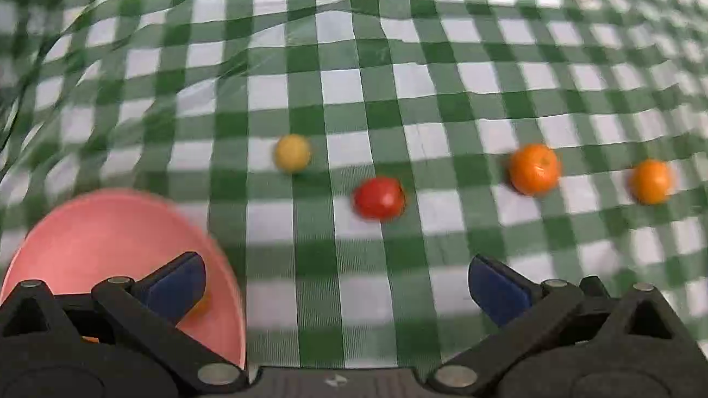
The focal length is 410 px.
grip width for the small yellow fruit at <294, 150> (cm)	3
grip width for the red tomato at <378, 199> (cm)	3
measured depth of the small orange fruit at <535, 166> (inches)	11
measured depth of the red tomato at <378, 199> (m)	0.27
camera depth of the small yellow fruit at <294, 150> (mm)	296
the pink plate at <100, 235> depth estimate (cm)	26
